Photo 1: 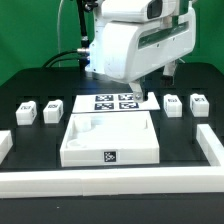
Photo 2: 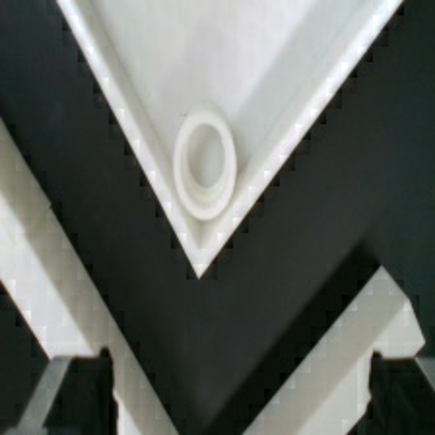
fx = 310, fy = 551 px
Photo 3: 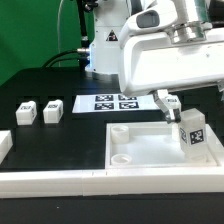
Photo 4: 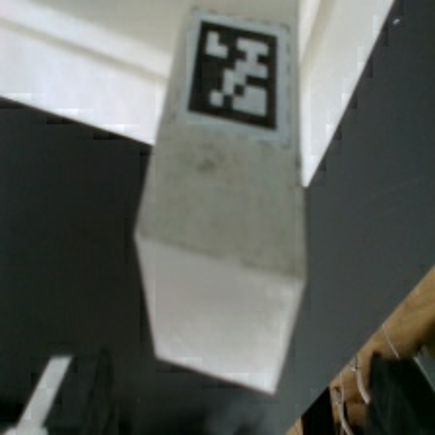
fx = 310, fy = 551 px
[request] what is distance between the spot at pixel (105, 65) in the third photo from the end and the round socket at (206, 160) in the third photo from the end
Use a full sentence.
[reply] The estimated distance from the round socket at (206, 160) in the third photo from the end to the spot at pixel (105, 65) in the third photo from the end is 2.5 inches.
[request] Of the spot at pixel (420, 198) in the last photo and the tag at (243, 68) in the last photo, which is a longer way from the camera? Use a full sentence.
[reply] Measured from the camera, the farther of the spot at pixel (420, 198) in the last photo and the tag at (243, 68) in the last photo is the spot at pixel (420, 198) in the last photo.
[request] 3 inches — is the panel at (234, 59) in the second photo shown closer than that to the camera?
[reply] No
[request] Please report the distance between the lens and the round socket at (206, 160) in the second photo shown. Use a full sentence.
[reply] The z-distance from the camera to the round socket at (206, 160) in the second photo shown is 7.3 inches.
